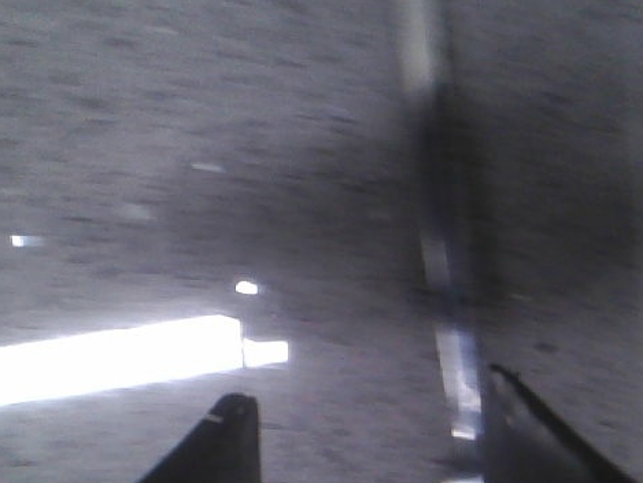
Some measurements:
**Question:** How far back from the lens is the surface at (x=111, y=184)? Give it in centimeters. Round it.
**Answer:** 19 cm or so.

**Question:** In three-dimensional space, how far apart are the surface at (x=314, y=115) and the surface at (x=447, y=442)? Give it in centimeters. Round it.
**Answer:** Best guess: 10 cm.

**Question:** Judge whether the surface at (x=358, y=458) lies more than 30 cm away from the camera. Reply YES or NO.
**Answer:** NO

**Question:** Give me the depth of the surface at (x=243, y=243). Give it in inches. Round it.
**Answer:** Depth: 7 in.

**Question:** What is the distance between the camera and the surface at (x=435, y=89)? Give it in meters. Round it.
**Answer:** I'd say 0.18 m.

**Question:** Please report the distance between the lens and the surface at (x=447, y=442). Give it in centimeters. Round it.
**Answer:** Roughly 20 cm.

